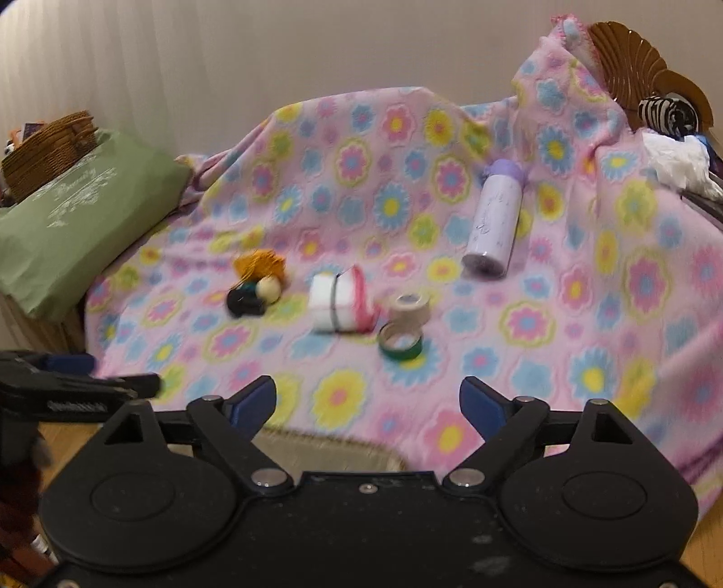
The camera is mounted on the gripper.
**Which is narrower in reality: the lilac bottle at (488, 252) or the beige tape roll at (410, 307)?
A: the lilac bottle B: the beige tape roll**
B: the beige tape roll

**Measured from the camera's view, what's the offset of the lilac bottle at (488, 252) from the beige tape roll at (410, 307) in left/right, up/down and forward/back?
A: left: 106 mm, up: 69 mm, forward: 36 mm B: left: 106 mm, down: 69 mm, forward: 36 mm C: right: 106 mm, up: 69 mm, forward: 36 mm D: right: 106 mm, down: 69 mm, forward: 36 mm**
C: right: 106 mm, up: 69 mm, forward: 36 mm

